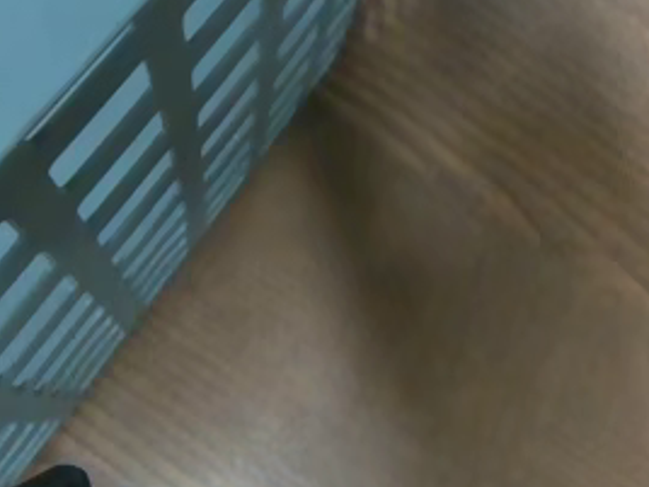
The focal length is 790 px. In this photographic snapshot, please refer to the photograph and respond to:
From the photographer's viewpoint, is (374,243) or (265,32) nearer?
(265,32)

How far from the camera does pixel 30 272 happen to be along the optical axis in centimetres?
15.5

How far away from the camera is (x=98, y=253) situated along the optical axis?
193mm

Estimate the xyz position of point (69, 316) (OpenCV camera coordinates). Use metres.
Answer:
(-0.061, 0.018, 0.207)

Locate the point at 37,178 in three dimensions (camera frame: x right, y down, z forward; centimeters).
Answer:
(-4.2, -1.0, 12.8)

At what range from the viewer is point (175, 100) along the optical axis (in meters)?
0.170

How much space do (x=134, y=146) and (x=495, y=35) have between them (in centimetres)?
27.8

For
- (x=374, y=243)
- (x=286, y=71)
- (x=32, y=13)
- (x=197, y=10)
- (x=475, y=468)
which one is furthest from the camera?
(x=374, y=243)

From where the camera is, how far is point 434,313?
14.02 inches

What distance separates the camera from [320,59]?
1.072ft

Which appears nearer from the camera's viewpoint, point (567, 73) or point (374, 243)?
point (374, 243)

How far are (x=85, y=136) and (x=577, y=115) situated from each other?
29.8 cm

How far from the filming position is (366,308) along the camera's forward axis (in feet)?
1.166

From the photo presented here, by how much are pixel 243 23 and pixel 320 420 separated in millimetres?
206

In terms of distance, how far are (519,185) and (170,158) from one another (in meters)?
0.221

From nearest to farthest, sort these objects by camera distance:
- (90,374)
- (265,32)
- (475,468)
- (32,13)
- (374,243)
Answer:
(32,13), (265,32), (90,374), (475,468), (374,243)

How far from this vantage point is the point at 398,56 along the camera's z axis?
0.390m

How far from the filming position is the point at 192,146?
211 millimetres

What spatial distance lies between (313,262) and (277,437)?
0.077 m

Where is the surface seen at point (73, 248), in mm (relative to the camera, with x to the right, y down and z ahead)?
(-50, 1, 171)

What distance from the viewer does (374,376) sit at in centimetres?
34.8

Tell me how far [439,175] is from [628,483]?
0.167 metres
